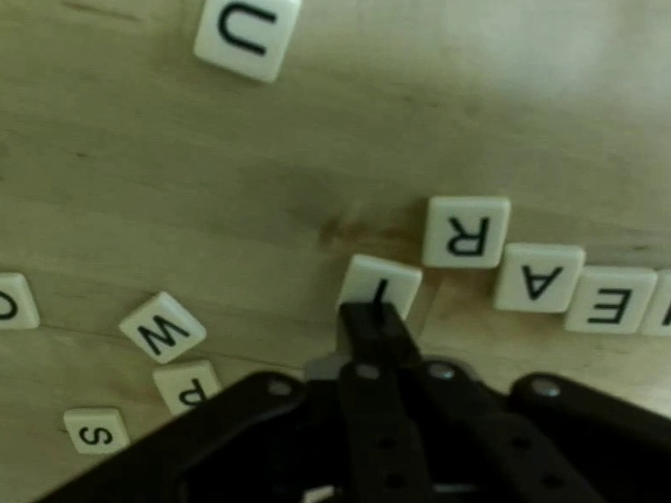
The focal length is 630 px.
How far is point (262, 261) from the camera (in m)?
0.17
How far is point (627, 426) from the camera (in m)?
0.11
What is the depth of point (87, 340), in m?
0.19
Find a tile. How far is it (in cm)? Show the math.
Position in the image: (250, 9)
Edges: (203, 11), (289, 40)
Span in the image = sqrt((289 - 203)^2 + (40 - 11)^2) = 91 px
Physical span: about 1.9 cm
Distance = focal length * physical span / span in the image = 630 * 1.9 / 91 = 13.2 cm
